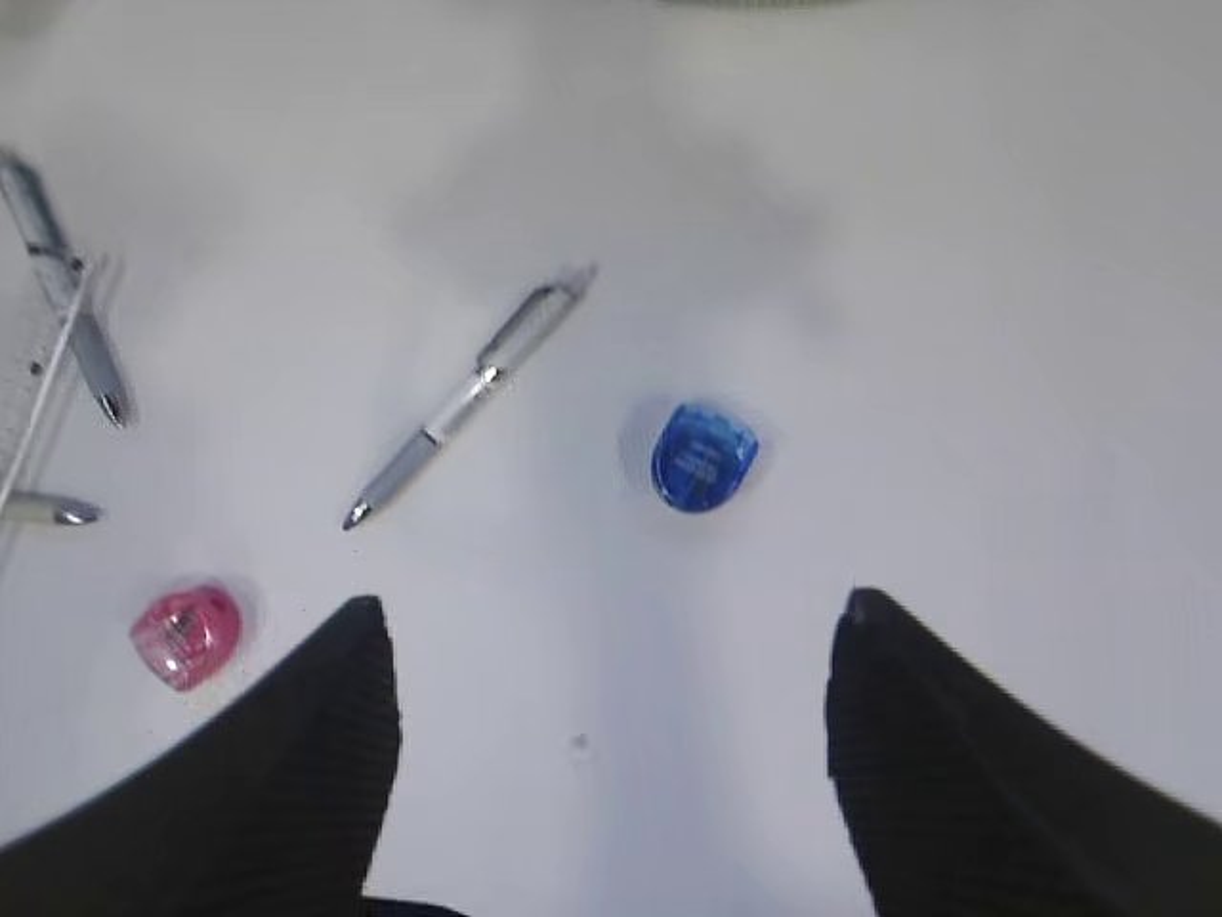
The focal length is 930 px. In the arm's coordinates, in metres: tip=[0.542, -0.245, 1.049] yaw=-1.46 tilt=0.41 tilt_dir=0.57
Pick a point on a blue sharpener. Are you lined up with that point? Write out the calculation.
Blue sharpener: at (699, 455)
Where the gripper would land: (712, 449)
Offset right in the picture ≈ -0.004 m
Offset up in the picture ≈ -0.003 m
Picture right, in the arm's axes = (cos(yaw), sin(yaw)) = (cos(-1.46), sin(-1.46)) = (0.111, -0.994)
Picture up, in the arm's axes = (-sin(yaw), cos(yaw)) = (0.994, 0.111)
Move = offset right × picture right + offset up × picture up = -0.004 × (0.111, -0.994) + (-0.003) × (0.994, 0.111) = (-0.003, 0.004) m
Goal = tip + move = (0.542, -0.245) + (-0.003, 0.004) = (0.539, -0.241) m
Length of the move = √((-0.003)² + 0.004²) = 0.005 m
Lined up (within 0.02 m)? 0.005 < 0.02, so yes
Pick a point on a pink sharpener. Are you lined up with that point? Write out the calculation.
Pink sharpener: at (188, 635)
Where the gripper would land: (712, 449)
Offset right in the picture ≈ -0.216 m
Offset up in the picture ≈ -0.079 m
Picture right, in the arm's axes = (cos(yaw), sin(yaw)) = (cos(-1.46), sin(-1.46)) = (0.111, -0.994)
Picture up, in the arm's axes = (-sin(yaw), cos(yaw)) = (0.994, 0.111)
Move = offset right × picture right + offset up × picture up = -0.216 × (0.111, -0.994) + (-0.079) × (0.994, 0.111) = (-0.103, 0.206) m
Goal = tip + move = (0.542, -0.245) + (-0.103, 0.206) = (0.439, -0.039) m
Length of the move = √((-0.103)² + 0.206²) = 0.230 m
Lined up (within 0.02 m)? 0.230 ≥ 0.02, so no
